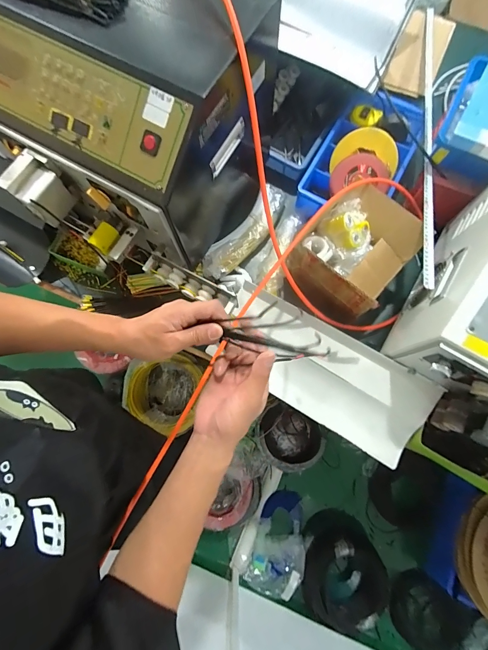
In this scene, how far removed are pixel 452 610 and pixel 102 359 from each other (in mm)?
1650

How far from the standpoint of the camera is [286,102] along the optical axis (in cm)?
91.1

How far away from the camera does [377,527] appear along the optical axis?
1265 millimetres

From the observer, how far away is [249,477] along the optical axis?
1216 millimetres

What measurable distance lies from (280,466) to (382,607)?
23.82 inches

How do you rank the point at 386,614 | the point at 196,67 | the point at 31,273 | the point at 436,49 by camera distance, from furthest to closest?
the point at 386,614, the point at 436,49, the point at 31,273, the point at 196,67

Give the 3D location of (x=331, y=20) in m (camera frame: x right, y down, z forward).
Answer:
(0.238, -0.830, 0.860)

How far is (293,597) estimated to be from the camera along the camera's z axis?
1.151m

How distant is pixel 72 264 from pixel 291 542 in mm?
1279

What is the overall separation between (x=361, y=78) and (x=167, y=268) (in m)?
0.755

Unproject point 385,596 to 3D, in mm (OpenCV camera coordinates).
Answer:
(524, 1005, 1170)

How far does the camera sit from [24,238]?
2.395 ft

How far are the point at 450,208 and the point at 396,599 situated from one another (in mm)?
1361

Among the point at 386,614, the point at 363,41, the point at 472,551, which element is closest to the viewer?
the point at 363,41

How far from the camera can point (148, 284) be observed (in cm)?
72.8

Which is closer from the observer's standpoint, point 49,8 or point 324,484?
point 49,8

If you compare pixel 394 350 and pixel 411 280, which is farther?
pixel 411 280

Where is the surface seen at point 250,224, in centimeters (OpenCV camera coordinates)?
(1.6, -24.1, 75.4)

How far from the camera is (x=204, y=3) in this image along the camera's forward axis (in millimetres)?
468

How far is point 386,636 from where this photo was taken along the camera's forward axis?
1151 mm

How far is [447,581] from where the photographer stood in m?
1.086

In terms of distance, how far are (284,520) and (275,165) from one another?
4.328ft
